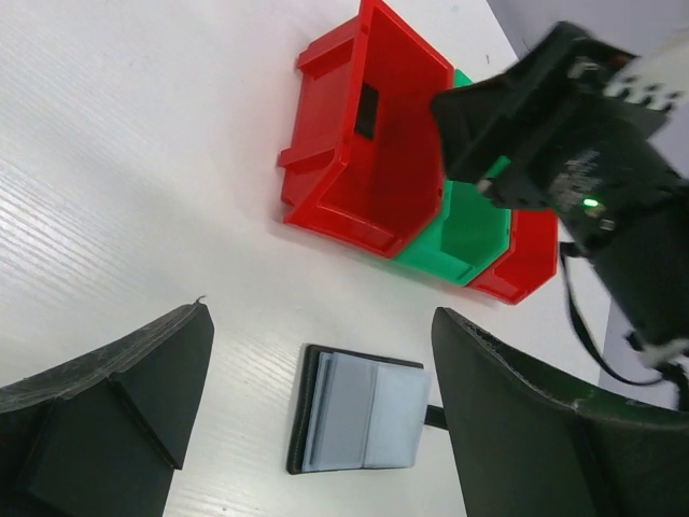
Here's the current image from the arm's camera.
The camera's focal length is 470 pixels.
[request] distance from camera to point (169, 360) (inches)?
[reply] about 4.4 in
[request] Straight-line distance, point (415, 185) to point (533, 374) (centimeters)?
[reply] about 33.2 cm
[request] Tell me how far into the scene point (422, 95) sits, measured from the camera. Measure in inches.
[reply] about 17.1 in
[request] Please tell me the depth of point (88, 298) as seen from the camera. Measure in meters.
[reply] about 0.272 m
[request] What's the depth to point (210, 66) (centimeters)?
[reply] about 33.6 cm
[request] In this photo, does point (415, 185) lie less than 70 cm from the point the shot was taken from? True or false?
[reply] true
